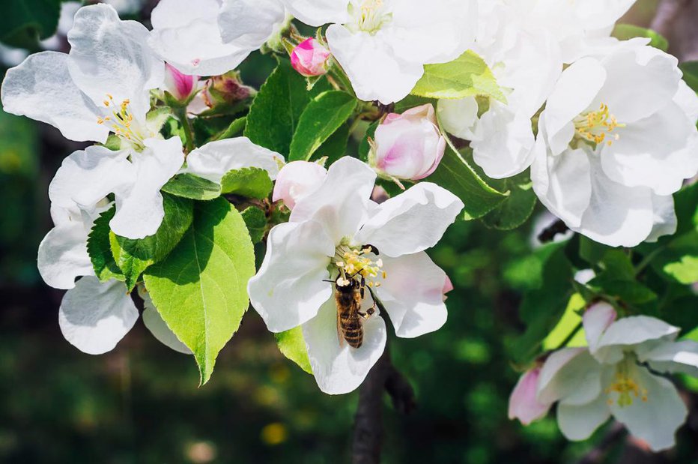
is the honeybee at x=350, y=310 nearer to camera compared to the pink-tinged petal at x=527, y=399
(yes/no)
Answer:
yes
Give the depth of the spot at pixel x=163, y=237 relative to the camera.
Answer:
7.8 inches
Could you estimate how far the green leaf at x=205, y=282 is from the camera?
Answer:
7.9 inches
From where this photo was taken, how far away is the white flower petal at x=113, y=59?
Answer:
8.2 inches
